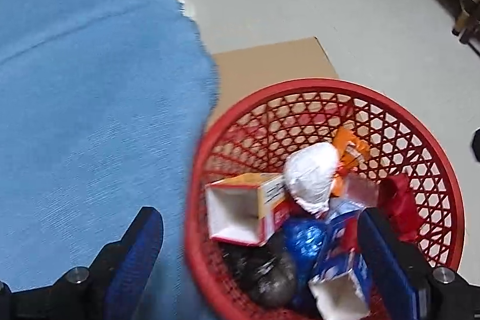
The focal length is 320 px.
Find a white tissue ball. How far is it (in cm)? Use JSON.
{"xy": [310, 167], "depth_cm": 28.0}
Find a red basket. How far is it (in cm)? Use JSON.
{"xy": [285, 116], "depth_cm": 30.4}
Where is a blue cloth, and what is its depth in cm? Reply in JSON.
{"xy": [41, 98], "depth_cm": 20.5}
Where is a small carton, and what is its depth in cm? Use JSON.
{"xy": [248, 207], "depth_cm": 26.5}
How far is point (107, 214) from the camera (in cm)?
16.6
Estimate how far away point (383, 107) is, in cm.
29.1
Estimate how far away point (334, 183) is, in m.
0.297
